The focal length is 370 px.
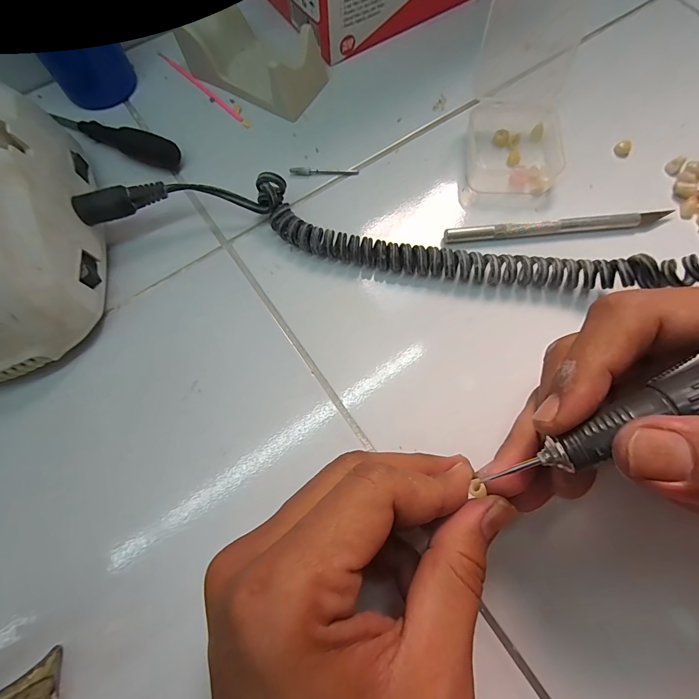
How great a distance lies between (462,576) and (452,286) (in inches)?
5.80

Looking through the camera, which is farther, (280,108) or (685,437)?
(280,108)

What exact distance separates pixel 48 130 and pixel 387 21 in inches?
9.12

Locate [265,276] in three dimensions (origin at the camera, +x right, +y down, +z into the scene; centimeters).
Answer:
(-5.0, -4.4, 22.0)

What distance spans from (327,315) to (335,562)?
136 millimetres

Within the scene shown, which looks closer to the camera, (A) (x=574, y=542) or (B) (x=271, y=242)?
(A) (x=574, y=542)

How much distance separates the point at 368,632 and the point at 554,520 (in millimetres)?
112

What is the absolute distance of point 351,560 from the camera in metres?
0.108

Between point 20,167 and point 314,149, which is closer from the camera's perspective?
point 20,167

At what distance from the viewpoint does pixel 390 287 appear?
0.217 meters

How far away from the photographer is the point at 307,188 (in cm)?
23.7

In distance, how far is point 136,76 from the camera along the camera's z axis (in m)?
0.267

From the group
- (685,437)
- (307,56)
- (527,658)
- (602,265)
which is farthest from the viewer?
(307,56)

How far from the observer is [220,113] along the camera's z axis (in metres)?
0.256

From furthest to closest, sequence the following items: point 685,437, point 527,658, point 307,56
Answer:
point 307,56, point 527,658, point 685,437

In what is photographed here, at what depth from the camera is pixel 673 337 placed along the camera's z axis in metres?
0.121

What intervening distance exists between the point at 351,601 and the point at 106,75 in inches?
13.29

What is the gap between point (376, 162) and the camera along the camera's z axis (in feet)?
0.800

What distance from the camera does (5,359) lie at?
0.575ft

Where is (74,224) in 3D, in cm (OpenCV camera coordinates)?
(-14.3, -6.5, 19.2)

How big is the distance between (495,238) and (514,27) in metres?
0.117

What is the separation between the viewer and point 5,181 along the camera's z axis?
0.163 metres

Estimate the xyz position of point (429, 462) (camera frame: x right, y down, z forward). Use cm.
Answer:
(3.4, 4.8, 15.6)
